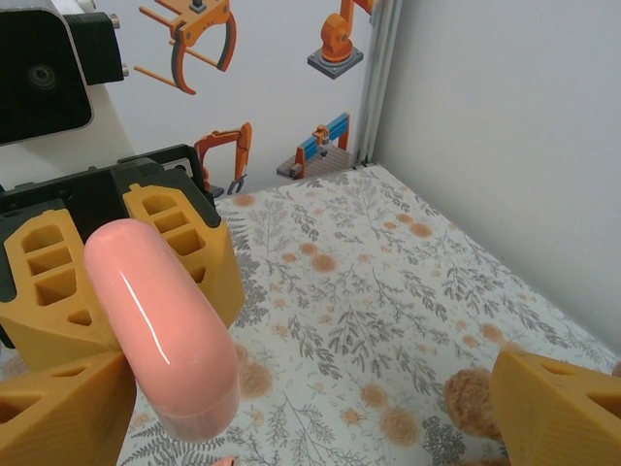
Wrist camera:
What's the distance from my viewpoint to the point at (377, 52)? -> It's roughly 30.2 inches from the lens.
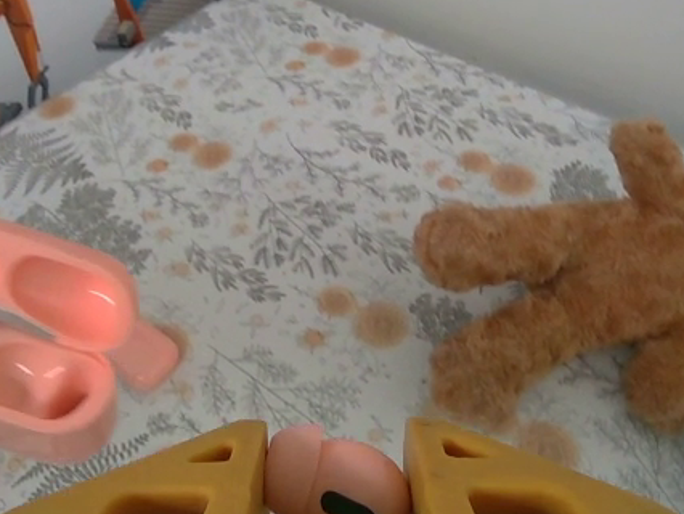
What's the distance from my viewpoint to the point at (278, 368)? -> It's roughly 18.8 inches from the lens.
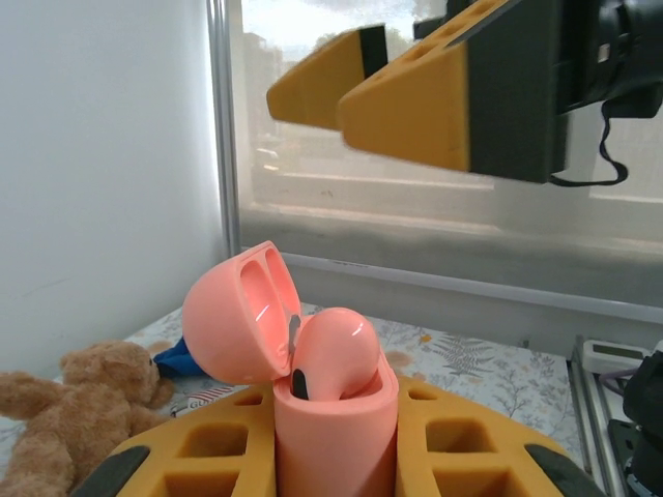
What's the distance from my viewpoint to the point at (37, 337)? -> It's roughly 24.3 inches from the lens.
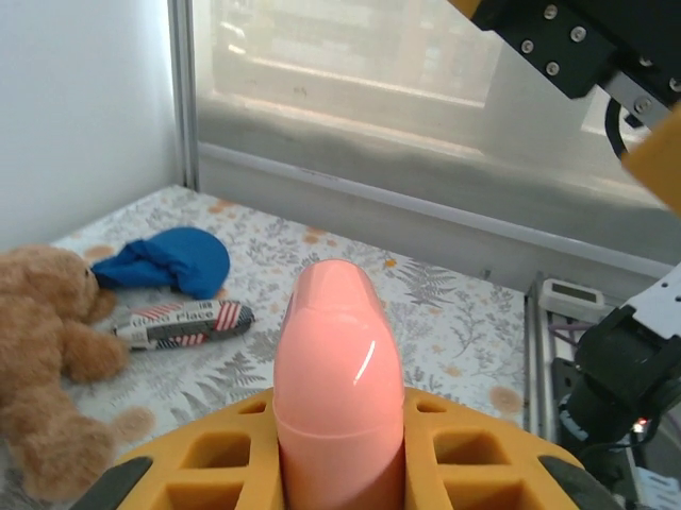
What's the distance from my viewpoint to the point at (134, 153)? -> It's roughly 31.1 inches from the lens.
